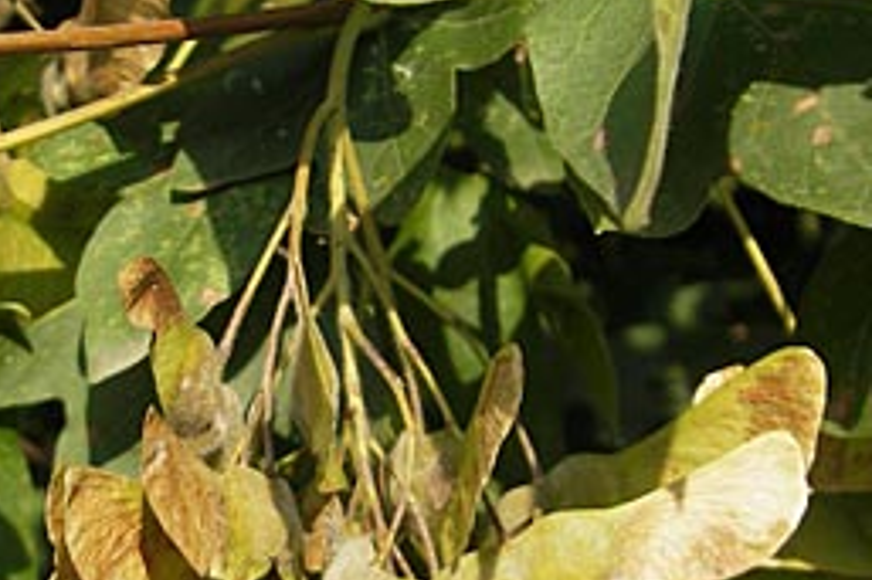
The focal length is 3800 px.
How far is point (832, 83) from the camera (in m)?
0.361
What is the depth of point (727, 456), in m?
0.339
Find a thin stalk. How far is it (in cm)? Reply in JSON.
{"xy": [758, 259], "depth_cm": 39.5}
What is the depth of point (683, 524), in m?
0.334
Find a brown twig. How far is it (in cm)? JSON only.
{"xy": [154, 32], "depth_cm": 35.7}
